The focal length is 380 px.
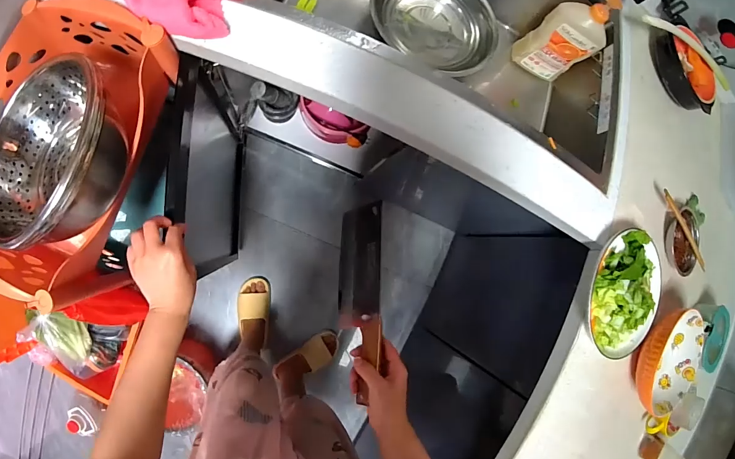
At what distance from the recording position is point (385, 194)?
4.268 feet

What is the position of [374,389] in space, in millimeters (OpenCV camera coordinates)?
(16, 203, 459)

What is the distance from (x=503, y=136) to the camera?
0.503 metres

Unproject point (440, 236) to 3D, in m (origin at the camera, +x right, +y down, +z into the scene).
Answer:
(0.259, 0.025, 1.331)

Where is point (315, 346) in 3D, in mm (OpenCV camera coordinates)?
(-161, 384, 1198)

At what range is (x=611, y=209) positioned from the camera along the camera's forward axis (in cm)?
55.4

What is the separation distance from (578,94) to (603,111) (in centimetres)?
15.5

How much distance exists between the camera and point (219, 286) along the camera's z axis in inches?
46.37

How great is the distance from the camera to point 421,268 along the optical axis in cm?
129.8

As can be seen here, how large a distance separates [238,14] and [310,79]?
0.139 m

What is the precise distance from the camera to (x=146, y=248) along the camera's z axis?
1.315 feet

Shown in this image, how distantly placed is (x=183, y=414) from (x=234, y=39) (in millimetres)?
1001

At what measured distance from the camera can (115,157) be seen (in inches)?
17.06

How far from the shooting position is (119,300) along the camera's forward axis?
0.574m

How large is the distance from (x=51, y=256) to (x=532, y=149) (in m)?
0.786

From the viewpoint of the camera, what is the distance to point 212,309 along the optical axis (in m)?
1.167

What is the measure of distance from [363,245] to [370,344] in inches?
5.79
